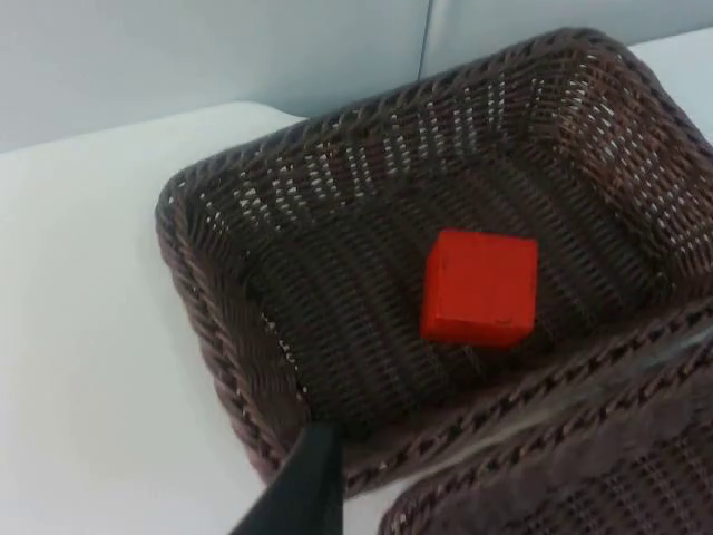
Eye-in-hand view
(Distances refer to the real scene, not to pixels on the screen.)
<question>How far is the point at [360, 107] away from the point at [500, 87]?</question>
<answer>8.8 centimetres</answer>
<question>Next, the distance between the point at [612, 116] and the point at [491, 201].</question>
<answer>8.5 centimetres</answer>
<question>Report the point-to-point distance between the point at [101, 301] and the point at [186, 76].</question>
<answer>14.9 centimetres</answer>
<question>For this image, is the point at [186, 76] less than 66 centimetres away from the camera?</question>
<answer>yes</answer>
